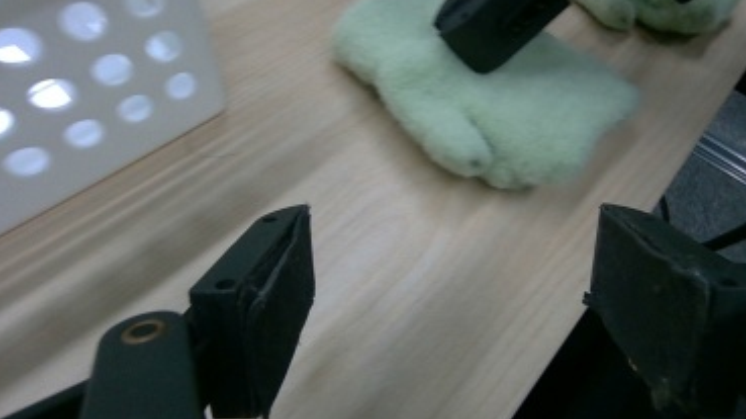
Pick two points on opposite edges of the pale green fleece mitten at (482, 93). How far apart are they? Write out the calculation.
True size ~ 10.7 cm
Endpoints: (340, 22), (591, 148)
Size in the image = sqrt((591 - 340)**2 + (148 - 22)**2) = 281 px
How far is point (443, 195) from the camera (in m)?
0.155
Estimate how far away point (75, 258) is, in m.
0.127
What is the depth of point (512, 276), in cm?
14.2
